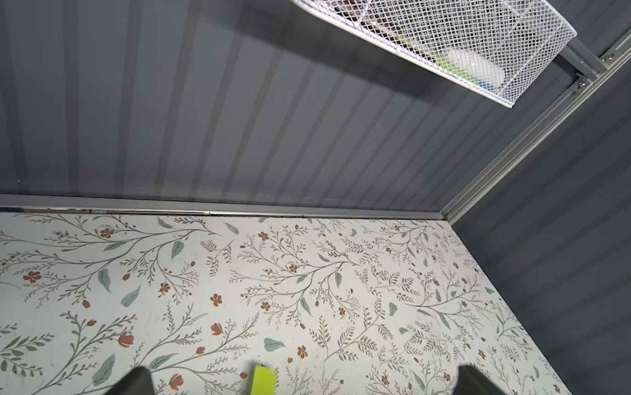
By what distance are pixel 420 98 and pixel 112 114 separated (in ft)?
1.637

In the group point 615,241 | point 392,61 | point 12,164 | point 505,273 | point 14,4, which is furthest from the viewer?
point 505,273

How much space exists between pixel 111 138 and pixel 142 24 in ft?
0.514

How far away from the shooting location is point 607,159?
2.305 feet

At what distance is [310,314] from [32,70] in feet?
1.493

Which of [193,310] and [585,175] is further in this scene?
[585,175]

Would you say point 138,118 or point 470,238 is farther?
point 470,238

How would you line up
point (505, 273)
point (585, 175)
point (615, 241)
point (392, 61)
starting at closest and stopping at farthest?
point (392, 61), point (615, 241), point (585, 175), point (505, 273)

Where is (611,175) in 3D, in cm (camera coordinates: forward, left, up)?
(69.6, -63.0, 4.4)

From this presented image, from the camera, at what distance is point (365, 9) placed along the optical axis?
11.14 inches

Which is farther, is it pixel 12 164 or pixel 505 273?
pixel 505 273

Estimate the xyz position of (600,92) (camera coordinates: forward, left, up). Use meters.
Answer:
(0.718, -0.624, 0.215)

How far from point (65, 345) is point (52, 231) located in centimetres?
14.4

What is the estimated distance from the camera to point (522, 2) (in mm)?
348

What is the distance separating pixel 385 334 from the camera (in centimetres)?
53.8

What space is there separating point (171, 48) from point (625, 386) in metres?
1.006

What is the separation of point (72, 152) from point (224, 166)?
210mm

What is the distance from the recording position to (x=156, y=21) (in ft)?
1.109

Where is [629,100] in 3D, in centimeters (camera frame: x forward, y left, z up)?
(68.0, -65.0, 18.8)

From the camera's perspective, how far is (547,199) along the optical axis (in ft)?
2.581

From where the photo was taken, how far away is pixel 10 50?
30.4 cm

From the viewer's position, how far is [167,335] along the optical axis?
37.1 centimetres

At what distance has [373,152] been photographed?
649 millimetres
